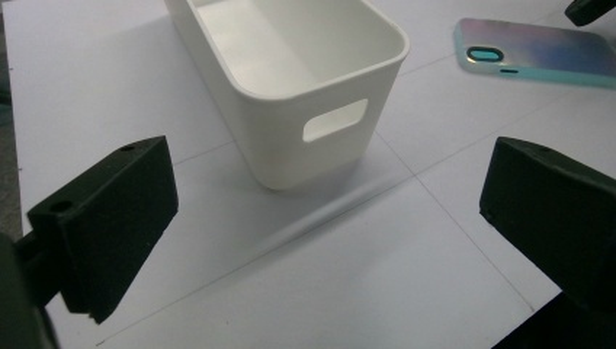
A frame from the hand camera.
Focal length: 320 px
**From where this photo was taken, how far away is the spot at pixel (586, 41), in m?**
0.326

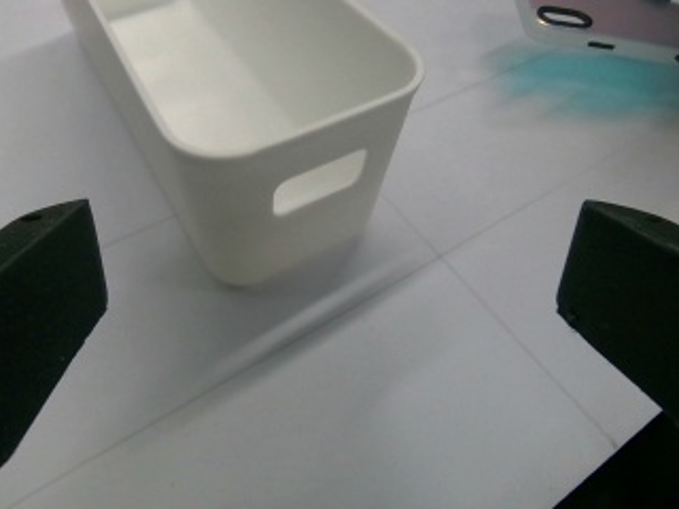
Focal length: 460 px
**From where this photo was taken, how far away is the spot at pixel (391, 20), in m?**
0.355

